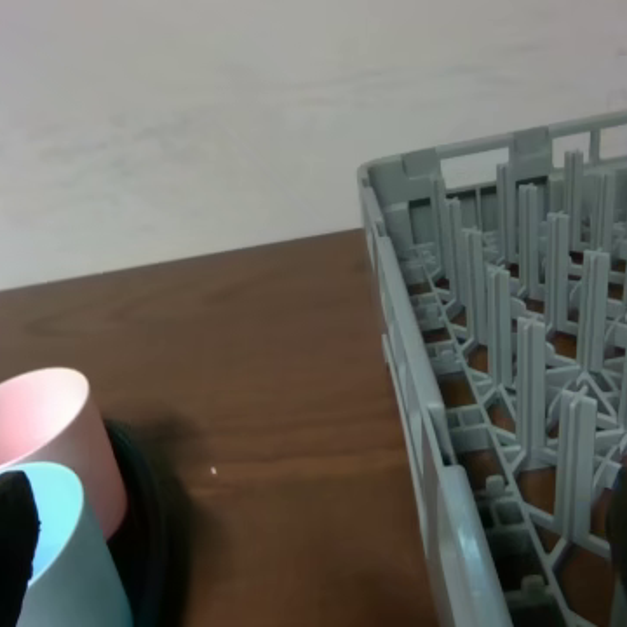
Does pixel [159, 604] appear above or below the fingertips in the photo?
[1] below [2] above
[1] below
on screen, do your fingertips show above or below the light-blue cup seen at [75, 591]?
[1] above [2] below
[1] above
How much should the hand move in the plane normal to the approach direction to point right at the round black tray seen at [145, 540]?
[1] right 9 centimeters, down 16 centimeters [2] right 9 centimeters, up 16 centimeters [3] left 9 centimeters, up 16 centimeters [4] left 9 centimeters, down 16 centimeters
[4] left 9 centimeters, down 16 centimeters
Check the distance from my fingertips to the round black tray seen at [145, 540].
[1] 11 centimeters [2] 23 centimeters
[2] 23 centimeters
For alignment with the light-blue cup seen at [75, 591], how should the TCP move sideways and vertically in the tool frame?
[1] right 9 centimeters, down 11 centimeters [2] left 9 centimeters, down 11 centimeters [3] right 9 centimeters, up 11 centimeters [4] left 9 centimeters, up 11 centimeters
[2] left 9 centimeters, down 11 centimeters
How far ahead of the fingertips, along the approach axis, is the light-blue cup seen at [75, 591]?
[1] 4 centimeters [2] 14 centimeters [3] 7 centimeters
[3] 7 centimeters
